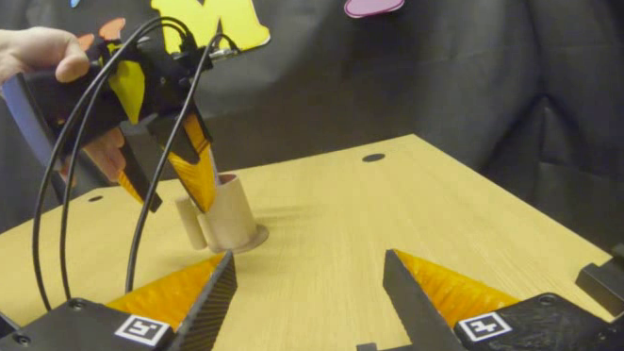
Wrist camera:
Seen from the camera, point [168, 256] lies at a depth of 372 mm.
Seen from the camera, point [221, 75] lies at a depth of 755 mm.
Seen from the camera, point [124, 92] lies at a depth of 217 mm.
